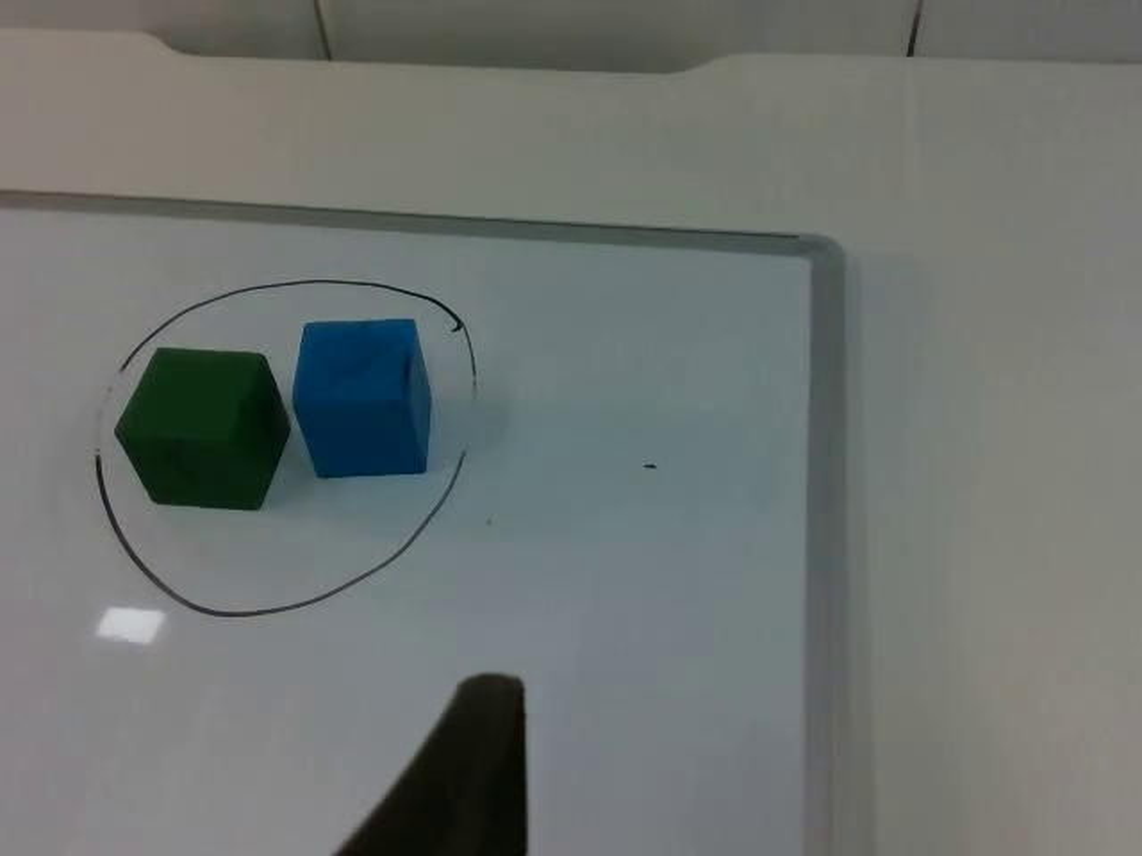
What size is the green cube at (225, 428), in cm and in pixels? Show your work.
True size ≈ 7.3 cm
Edge pixels: (119, 422), (288, 433)
Size in pixels = √((288 - 119)² + (433 - 422)²) = 169 px
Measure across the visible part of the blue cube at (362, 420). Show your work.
True size ≈ 6.7 cm
Edge pixels: (358, 322), (365, 475)
Size in pixels = √((365 - 358)² + (475 - 322)²) = 153 px
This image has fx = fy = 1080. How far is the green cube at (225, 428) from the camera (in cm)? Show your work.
Distance = focal length · true size / size in pixels = 1080 · 7.3 / 169 = 46.7 cm
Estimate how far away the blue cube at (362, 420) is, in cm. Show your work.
Distance = focal length · true size / size in pixels = 1080 · 6.7 / 153 = 47.3 cm
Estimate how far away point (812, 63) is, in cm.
70.2
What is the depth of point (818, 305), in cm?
54.4
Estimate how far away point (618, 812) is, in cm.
37.9
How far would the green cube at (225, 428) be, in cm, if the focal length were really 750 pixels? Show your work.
Distance = focal length · true size / size in pixels = 750 · 7.3 / 169 = 32.4 cm
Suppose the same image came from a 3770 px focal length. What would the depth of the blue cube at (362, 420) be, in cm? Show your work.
Distance = focal length · true size / size in pixels = 3770 · 6.7 / 153 = 165.1 cm
